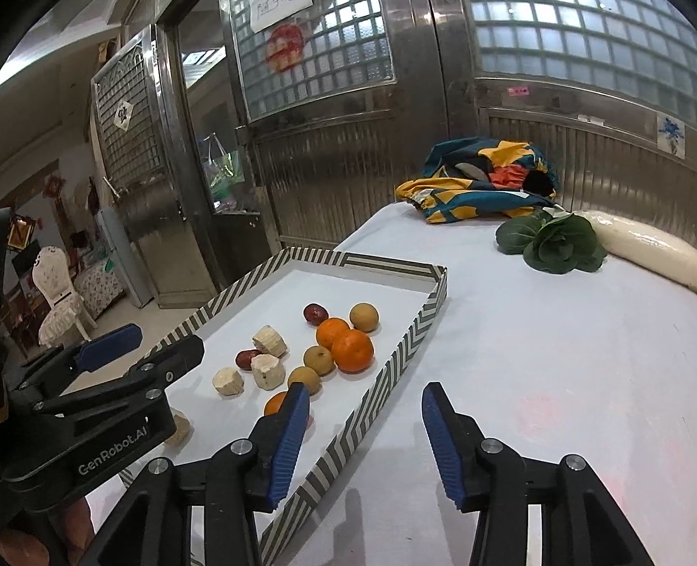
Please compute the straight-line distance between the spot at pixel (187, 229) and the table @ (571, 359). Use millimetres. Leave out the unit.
1981
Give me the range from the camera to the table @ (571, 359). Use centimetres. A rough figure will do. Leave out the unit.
20
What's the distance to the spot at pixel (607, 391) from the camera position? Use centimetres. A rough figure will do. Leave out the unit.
16
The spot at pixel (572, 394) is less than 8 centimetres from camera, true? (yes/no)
No
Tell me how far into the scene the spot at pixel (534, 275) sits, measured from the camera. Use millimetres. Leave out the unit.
312
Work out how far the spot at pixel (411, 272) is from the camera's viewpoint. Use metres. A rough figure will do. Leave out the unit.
0.32
